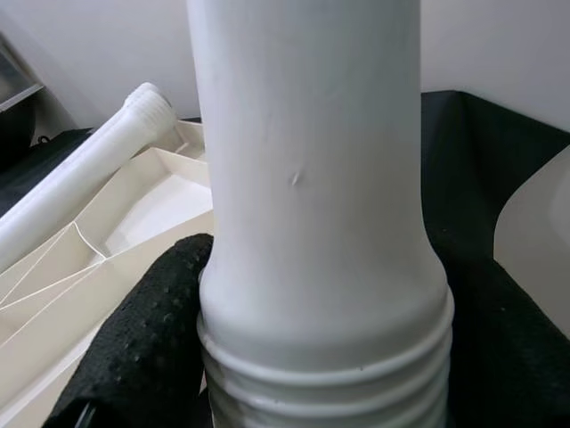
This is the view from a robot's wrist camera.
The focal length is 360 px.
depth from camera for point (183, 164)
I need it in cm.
Roughly 36.8cm.
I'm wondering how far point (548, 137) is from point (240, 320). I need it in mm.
approx 367mm
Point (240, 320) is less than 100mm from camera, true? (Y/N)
Y
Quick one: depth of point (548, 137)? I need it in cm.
I'd say 32.1cm.
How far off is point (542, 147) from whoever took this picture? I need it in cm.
The depth is 32.8cm.
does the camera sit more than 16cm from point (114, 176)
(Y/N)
Y
